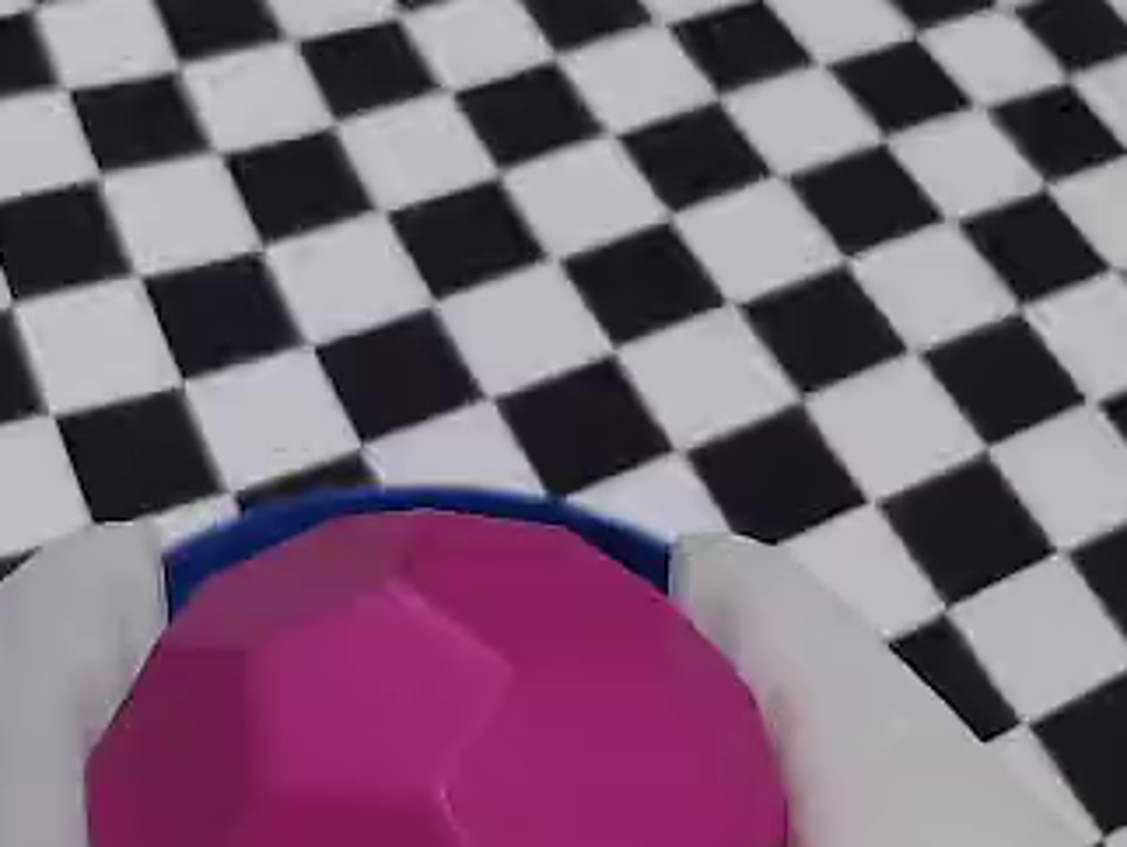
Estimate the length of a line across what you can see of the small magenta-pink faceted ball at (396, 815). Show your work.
Real size ≈ 3.2 cm
Opposite edges: (92, 815), (785, 815)
Apparent size = 785 − 92 = 693 px
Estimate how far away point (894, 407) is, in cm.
27.5
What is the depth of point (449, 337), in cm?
28.4
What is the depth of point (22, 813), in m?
0.083
